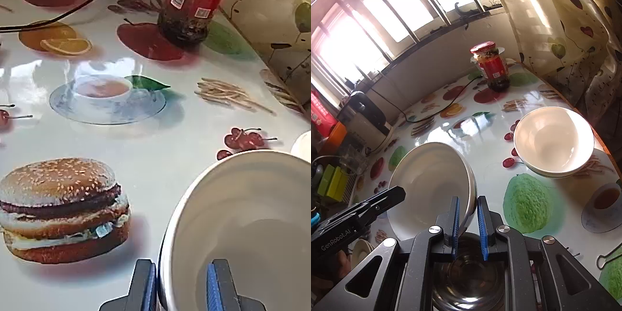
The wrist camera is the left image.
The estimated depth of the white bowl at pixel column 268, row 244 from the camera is 15.9 cm.
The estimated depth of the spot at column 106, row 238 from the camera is 24.0 cm.
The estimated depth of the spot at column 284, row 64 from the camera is 57.5 cm.
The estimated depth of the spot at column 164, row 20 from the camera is 41.1 cm.
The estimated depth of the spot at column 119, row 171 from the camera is 27.8 cm.
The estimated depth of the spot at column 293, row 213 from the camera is 16.2 cm.
